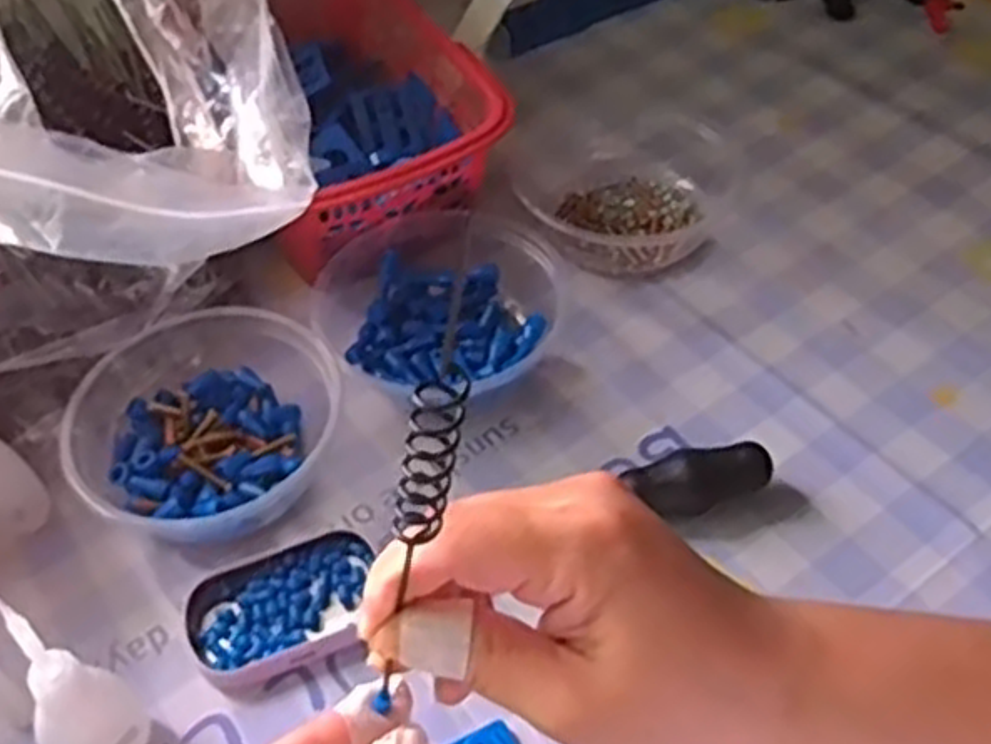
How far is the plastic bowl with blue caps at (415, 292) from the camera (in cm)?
49.6
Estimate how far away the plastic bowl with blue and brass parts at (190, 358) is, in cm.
45.9
